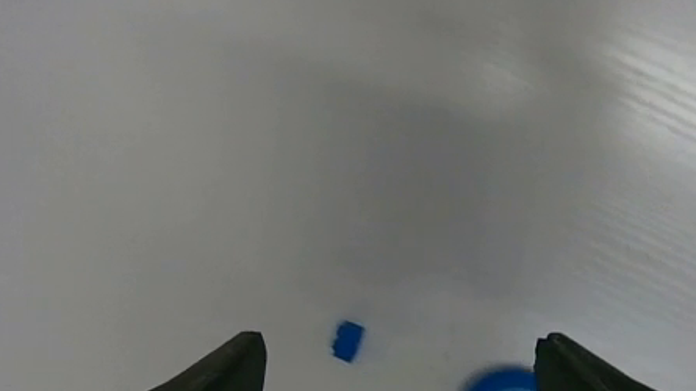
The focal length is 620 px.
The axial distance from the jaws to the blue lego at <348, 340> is 72 mm.
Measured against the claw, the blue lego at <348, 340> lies left.
